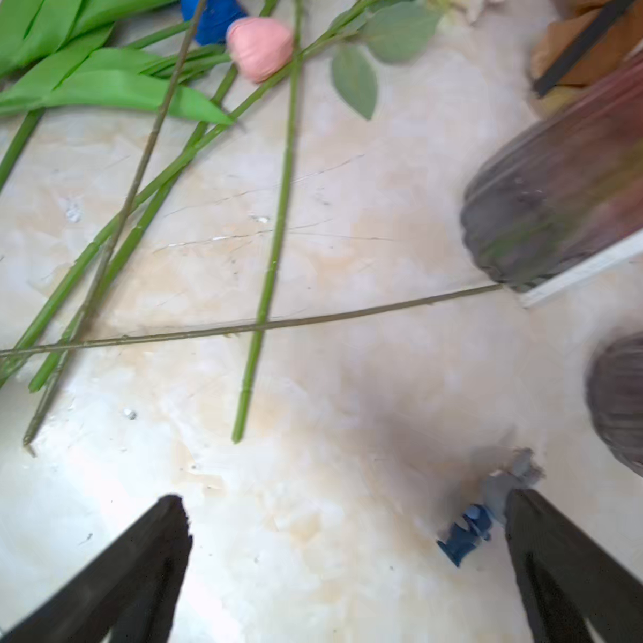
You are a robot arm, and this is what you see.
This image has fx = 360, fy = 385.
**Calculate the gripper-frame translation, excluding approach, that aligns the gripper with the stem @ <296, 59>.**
Pointing the fingers straight at the stem @ <296, 59> calls for a shift of 39 millimetres left and 128 millimetres up.

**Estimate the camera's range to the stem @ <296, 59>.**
The distance between the lens and the stem @ <296, 59> is 269 millimetres.

